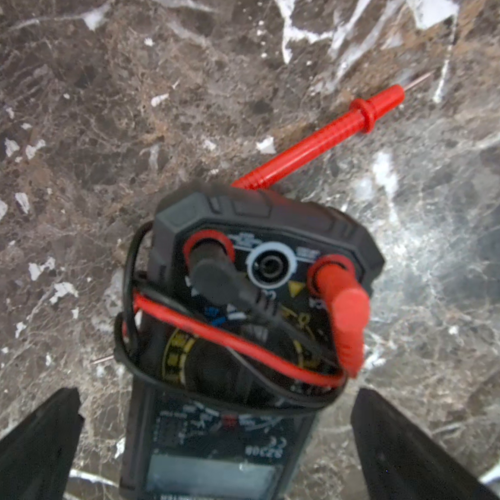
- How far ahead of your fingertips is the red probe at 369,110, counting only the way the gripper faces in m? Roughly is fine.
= 0.05
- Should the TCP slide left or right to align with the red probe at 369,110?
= right
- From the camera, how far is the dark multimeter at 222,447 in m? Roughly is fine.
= 0.10
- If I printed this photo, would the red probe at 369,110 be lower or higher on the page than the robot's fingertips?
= higher
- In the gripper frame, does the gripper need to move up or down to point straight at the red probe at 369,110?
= up
